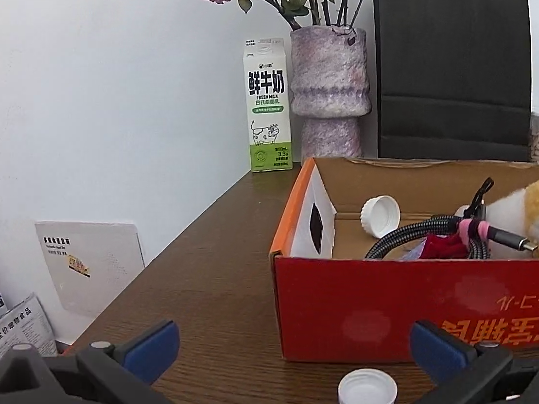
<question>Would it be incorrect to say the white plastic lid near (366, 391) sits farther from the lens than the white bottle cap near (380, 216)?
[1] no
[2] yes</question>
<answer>2</answer>
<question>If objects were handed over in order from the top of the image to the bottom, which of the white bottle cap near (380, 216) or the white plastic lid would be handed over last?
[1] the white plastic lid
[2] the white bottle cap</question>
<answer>1</answer>
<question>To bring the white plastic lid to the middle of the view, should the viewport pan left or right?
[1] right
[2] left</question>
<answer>1</answer>
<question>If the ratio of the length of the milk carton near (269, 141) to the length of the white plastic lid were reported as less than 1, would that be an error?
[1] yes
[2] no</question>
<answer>1</answer>
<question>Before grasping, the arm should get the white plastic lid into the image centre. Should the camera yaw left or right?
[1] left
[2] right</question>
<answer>2</answer>
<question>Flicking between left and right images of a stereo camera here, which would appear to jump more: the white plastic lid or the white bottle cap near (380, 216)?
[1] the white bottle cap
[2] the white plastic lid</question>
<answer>2</answer>
